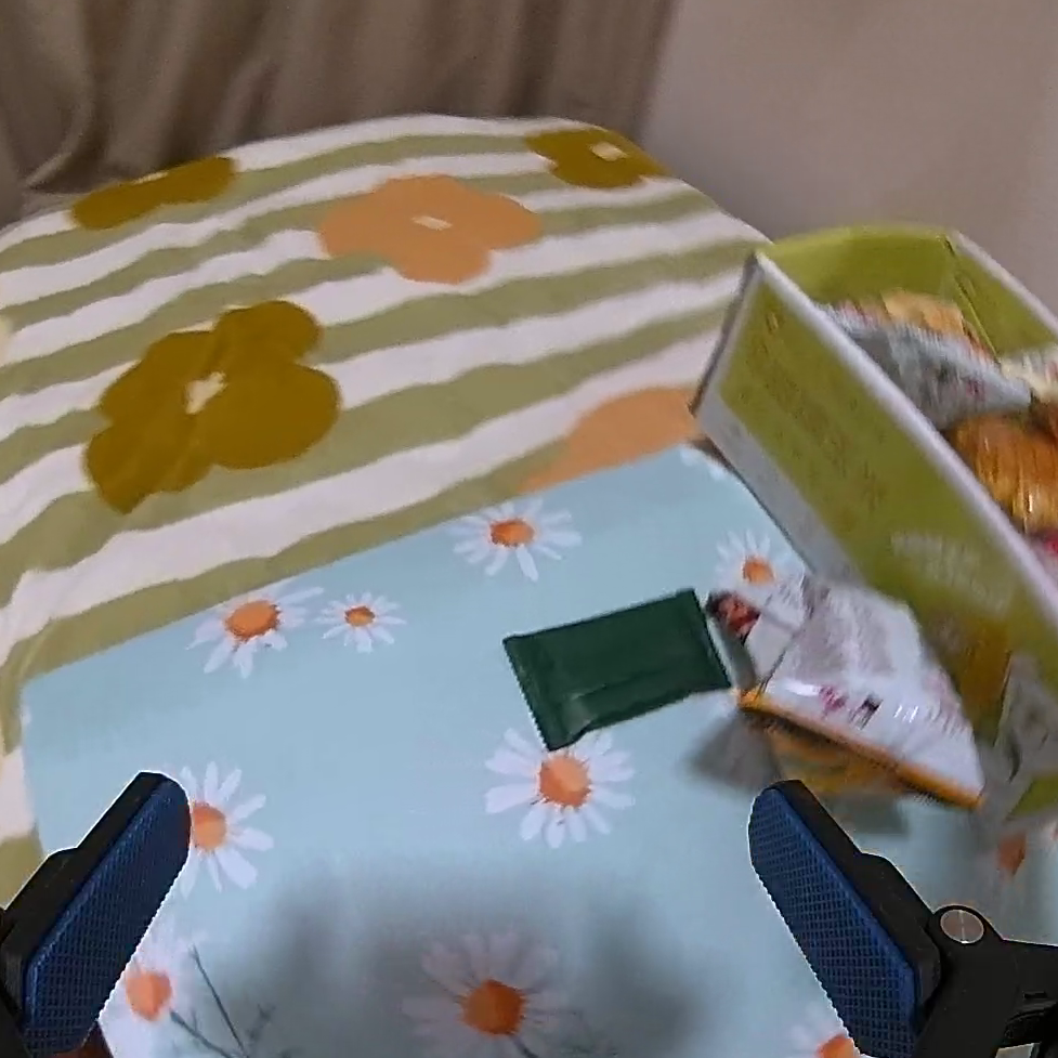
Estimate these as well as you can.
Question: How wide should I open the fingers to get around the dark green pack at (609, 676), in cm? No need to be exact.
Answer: That'd be about 5 cm.

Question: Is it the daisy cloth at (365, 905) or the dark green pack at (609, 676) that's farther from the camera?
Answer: The dark green pack is further.

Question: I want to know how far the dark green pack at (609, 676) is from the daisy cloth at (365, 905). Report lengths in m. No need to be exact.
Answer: About 0.13 m.

